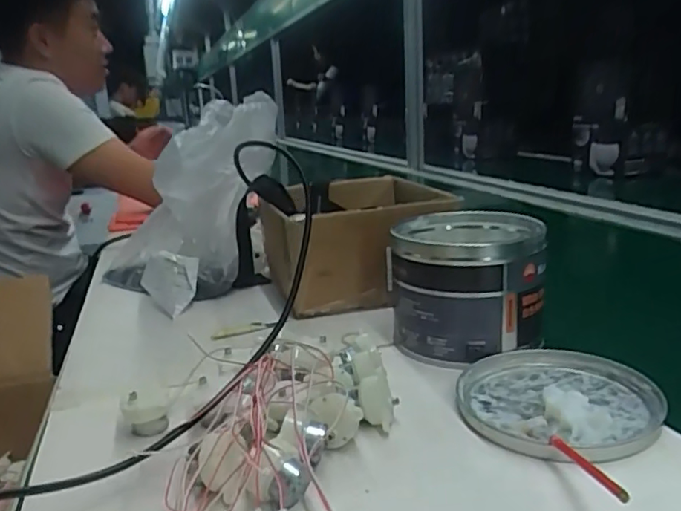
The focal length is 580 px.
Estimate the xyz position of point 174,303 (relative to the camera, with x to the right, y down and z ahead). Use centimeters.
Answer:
(-17.5, 5.0, 61.5)

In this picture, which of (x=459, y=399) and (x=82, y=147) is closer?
(x=459, y=399)

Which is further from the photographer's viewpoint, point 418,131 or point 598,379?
point 418,131

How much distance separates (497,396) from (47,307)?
1.852 ft

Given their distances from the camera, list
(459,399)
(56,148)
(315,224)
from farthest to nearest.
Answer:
(56,148), (315,224), (459,399)

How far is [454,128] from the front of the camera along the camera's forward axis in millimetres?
2023

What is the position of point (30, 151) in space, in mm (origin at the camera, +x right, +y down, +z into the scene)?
(-541, -181, 1019)

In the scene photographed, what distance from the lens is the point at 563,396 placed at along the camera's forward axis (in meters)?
0.381

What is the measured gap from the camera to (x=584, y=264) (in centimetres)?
162.1

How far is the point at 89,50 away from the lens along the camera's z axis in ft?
3.855

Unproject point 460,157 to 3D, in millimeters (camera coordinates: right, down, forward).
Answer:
(425, -347, 2078)

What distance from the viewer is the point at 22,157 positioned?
3.347 feet

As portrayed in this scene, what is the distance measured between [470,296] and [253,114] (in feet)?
1.074

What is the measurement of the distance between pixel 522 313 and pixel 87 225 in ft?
4.515

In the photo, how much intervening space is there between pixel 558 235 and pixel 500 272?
1188mm

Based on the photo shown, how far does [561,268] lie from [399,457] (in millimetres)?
1418

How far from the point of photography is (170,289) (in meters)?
0.639

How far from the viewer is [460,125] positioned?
2.001m

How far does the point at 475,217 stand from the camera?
552mm

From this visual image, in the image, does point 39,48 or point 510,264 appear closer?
point 510,264

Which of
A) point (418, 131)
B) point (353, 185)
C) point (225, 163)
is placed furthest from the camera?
point (418, 131)

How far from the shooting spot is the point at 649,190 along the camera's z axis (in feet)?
4.680

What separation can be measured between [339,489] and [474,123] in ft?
5.972
